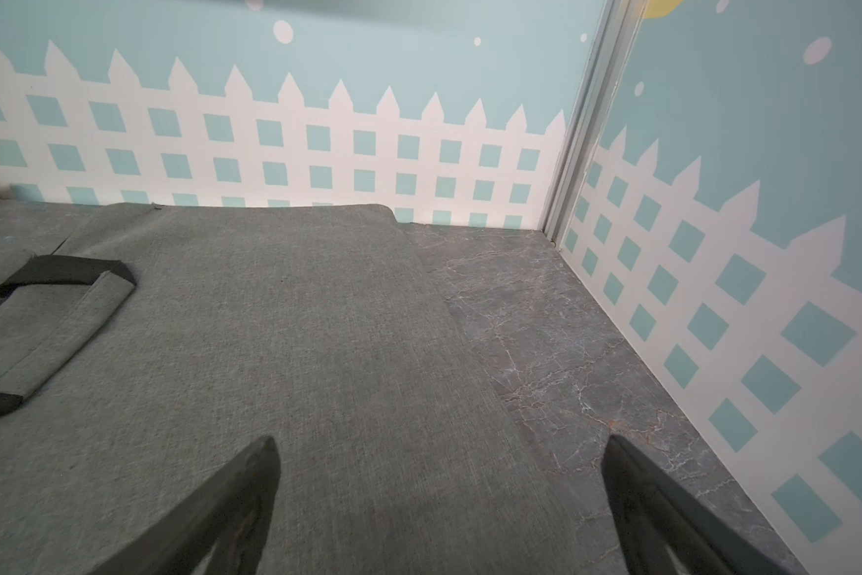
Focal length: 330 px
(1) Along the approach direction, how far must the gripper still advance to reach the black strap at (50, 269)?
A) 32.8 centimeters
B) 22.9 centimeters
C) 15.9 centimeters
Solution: C
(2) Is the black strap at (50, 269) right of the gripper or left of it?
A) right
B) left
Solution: B
